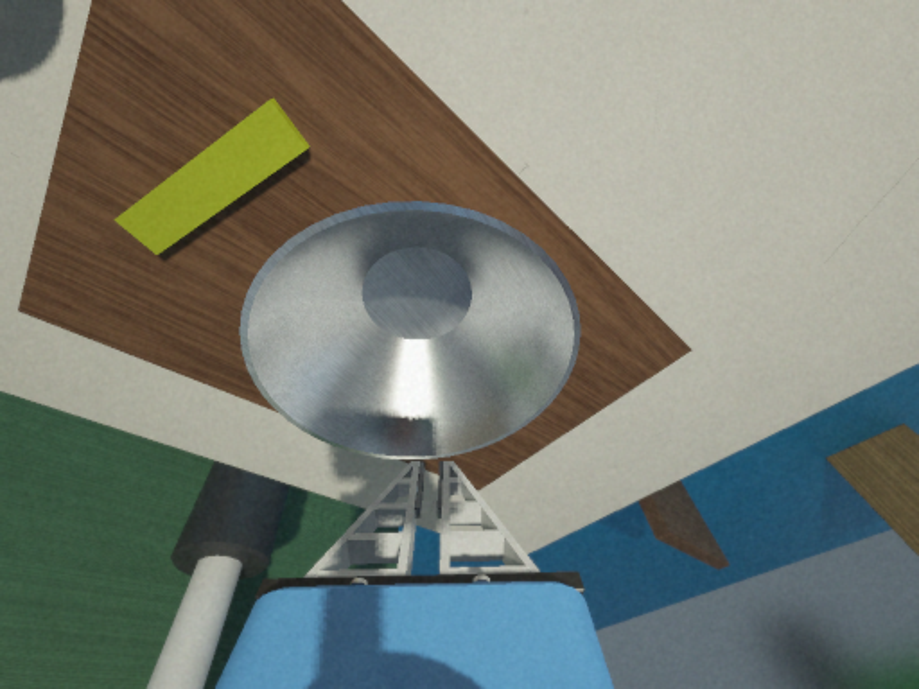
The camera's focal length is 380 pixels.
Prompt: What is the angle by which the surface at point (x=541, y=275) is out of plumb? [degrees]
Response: 29°

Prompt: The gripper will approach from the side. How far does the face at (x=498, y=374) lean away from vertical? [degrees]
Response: 36°

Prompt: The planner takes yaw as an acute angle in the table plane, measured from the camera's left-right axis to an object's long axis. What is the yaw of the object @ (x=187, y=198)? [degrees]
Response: 29°

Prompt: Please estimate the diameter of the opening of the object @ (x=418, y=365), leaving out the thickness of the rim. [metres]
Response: 0.148 meters

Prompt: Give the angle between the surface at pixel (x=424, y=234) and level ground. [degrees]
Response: 50°

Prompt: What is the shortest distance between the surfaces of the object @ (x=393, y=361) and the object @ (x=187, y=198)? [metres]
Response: 0.043 meters

